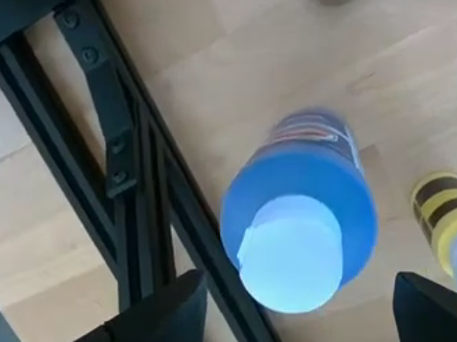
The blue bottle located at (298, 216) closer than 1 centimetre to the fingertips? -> no
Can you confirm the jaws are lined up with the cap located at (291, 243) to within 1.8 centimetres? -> yes
